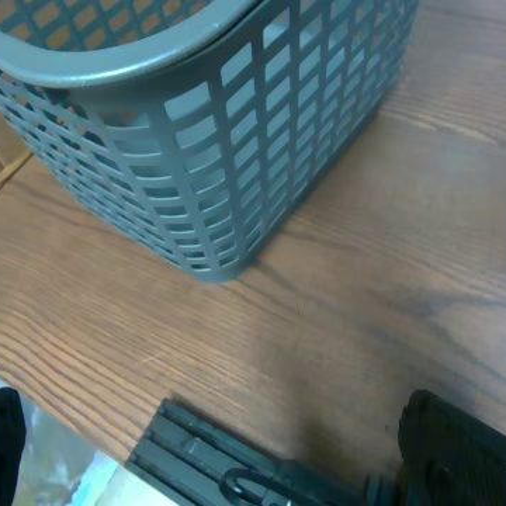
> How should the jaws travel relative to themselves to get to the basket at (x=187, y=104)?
left: 1.0 cm; up: 3.8 cm; forward: 16.7 cm
